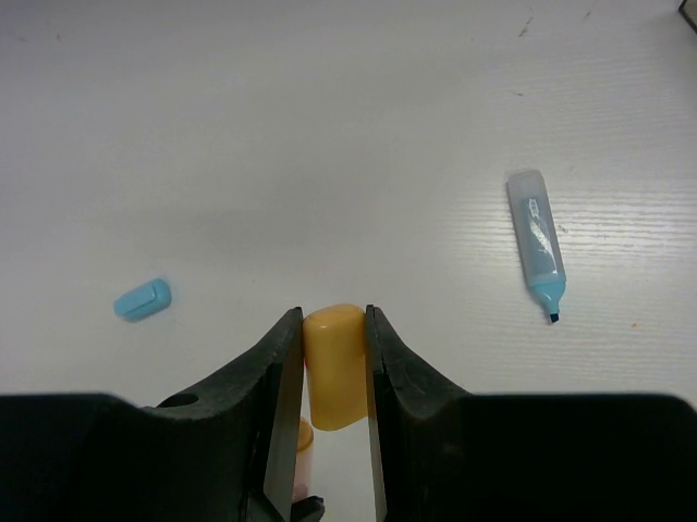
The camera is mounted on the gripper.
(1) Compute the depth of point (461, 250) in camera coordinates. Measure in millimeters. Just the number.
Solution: 307
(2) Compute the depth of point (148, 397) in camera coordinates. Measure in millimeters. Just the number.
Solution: 351
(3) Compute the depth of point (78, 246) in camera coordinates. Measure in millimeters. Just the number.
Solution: 397
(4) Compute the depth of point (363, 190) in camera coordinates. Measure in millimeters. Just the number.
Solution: 334
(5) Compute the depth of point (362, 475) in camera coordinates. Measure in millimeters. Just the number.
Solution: 298
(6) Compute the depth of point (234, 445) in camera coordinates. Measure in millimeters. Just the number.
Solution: 60
